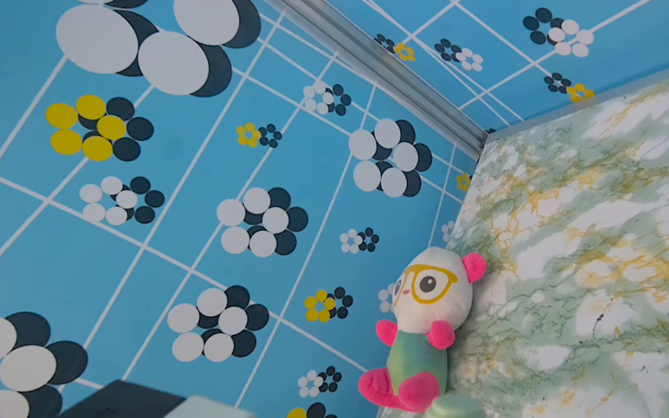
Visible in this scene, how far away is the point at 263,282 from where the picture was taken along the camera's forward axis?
645mm

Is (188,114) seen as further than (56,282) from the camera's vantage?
Yes

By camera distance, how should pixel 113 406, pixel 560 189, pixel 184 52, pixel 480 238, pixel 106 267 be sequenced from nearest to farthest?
pixel 113 406 → pixel 560 189 → pixel 480 238 → pixel 106 267 → pixel 184 52

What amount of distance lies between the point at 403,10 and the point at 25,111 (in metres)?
0.46

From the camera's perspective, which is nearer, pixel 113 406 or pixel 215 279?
pixel 113 406

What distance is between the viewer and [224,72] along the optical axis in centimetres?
65.0

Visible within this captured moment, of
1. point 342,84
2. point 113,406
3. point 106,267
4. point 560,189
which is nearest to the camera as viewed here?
point 113,406

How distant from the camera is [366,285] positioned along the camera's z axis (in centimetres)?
68.5

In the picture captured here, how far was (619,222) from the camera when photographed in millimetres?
350

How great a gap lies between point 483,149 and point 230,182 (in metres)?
0.39

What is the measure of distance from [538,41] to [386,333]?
1.307 feet

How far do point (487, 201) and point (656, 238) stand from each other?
0.940 feet

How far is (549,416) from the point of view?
33.2cm

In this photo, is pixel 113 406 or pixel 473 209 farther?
pixel 473 209

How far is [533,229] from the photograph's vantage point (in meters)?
0.46

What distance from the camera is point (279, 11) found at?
2.213 feet

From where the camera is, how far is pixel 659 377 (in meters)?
0.26

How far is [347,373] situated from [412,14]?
1.663 feet

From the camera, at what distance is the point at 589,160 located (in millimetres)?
424

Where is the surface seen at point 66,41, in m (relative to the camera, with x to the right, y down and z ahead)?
(-0.298, -0.182, 0.601)

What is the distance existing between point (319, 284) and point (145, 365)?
0.23 meters

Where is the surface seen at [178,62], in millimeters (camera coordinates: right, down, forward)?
(-192, -179, 634)

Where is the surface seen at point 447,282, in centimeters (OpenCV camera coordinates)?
(13.7, 8.4, 48.9)
